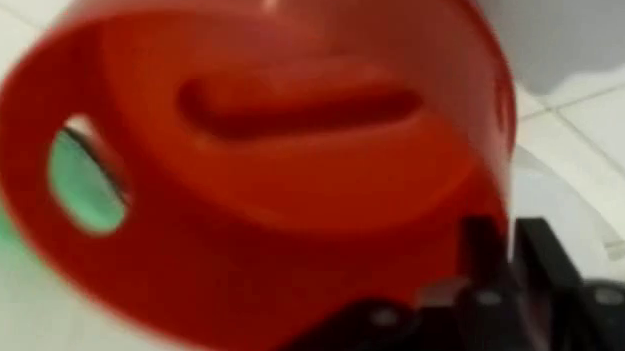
<question>I'm wondering how far the lid near (293, 124) is from the point at (269, 275).</question>
<answer>2.2 inches</answer>
<question>Depth-wise, which is further back, the lid near (293, 124) or the point at (65, 342)?</question>
<answer>the point at (65, 342)</answer>
<question>So how far away from us is the point at (123, 90) in this picture?</question>
<answer>9.1 inches</answer>
<question>Who's closer to the camera, the point at (343, 333) or the point at (269, 275)?</question>
<answer>the point at (343, 333)</answer>
